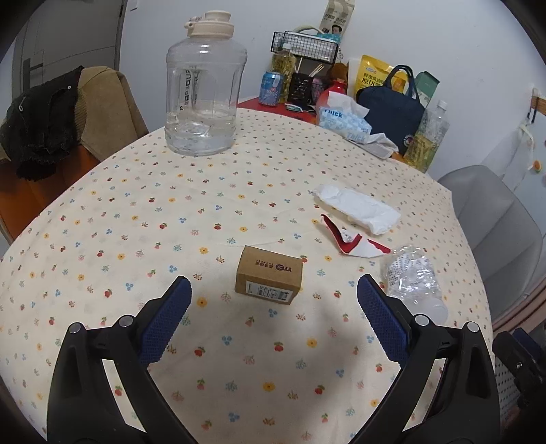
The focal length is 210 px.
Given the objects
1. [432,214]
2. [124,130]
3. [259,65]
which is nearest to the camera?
[432,214]

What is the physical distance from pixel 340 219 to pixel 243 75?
0.934 metres

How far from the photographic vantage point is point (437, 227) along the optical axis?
29.9cm

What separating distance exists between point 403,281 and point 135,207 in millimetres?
292

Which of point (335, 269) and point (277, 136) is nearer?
point (335, 269)

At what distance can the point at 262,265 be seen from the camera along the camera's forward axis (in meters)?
0.146

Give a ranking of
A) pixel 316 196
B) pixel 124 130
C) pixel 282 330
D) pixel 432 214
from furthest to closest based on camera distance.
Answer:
pixel 124 130 > pixel 432 214 > pixel 316 196 > pixel 282 330

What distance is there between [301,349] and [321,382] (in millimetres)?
31

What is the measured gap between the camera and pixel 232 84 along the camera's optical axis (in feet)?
0.843

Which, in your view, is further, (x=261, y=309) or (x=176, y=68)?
(x=176, y=68)

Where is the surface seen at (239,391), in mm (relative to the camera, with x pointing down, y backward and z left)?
(113, -102, 22)

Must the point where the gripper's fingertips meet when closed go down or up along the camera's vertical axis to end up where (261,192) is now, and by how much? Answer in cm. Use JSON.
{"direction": "up", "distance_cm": 6.7}

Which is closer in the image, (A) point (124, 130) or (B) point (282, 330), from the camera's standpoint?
(B) point (282, 330)

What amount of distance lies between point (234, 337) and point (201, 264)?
0.069m

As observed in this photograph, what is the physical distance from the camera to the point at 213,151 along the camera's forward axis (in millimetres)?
302

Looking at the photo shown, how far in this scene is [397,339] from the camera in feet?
0.204

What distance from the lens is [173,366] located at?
103mm

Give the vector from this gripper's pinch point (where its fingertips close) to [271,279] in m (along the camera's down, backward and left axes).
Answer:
(0.007, -0.008, 0.000)

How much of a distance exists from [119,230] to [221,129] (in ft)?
0.676

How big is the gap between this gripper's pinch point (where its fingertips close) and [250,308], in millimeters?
43

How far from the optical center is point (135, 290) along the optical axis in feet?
0.444

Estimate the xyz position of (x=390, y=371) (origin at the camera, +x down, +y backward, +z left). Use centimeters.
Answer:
(12.9, -12.1, -9.9)

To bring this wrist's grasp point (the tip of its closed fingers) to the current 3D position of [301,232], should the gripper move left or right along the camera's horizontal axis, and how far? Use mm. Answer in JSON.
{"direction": "right", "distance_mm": 31}

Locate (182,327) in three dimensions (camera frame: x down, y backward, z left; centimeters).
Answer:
(7.8, -12.6, 6.5)

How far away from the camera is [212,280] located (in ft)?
0.527

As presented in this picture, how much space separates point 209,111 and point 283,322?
27.7cm

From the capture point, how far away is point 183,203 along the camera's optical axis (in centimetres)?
21.7
